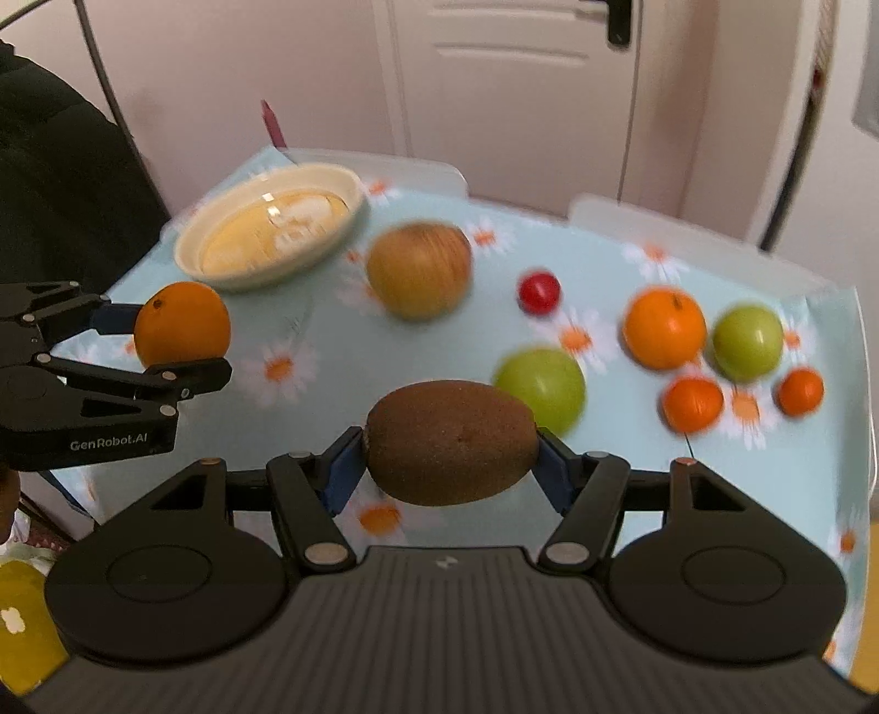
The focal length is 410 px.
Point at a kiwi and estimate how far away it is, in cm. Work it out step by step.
Location: (451, 442)
Endpoints: (365, 452), (537, 431)
Size in the image = √((537 - 365)² + (452 - 431)²) = 173 px
True size ≈ 5.4 cm
Distance = focal length × true size / size in the image = 410 × 5.4 / 173 = 12.8 cm
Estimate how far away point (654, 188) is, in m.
1.08
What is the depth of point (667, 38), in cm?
73.0
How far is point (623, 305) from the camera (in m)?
0.29
